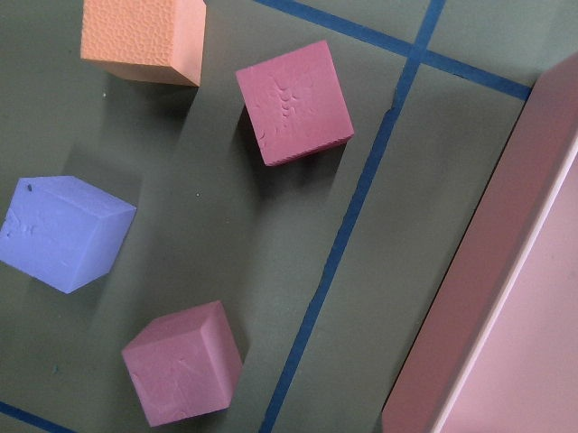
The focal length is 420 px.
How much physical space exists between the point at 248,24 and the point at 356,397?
304 millimetres

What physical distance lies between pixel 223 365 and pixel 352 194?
157mm

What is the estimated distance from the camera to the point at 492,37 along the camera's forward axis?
302mm

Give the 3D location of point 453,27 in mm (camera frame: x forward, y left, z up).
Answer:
(303, -119, 137)

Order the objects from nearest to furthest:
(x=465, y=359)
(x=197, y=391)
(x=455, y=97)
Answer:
(x=465, y=359), (x=197, y=391), (x=455, y=97)

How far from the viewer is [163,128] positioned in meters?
0.324

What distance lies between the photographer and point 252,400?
0.345 m

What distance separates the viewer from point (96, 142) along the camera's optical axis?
12.95 inches

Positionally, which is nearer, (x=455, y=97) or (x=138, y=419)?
(x=455, y=97)

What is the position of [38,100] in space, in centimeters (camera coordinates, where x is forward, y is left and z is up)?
(32.8, 19.8, 9.0)

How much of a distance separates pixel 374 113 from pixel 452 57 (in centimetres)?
6.8

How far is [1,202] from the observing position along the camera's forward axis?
13.37 inches

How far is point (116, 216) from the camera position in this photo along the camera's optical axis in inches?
11.89

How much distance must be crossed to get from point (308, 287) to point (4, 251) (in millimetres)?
215

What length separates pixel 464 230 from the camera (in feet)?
1.044

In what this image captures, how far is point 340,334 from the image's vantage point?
13.14 inches

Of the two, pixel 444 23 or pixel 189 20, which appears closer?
pixel 189 20

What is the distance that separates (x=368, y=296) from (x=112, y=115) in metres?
0.245

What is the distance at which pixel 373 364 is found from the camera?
13.18 inches

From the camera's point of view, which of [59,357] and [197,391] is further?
[59,357]

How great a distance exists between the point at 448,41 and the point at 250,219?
0.647ft

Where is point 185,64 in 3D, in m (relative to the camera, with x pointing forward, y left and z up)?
(0.285, 0.071, 0.103)

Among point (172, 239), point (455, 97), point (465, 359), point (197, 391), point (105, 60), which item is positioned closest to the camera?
point (465, 359)
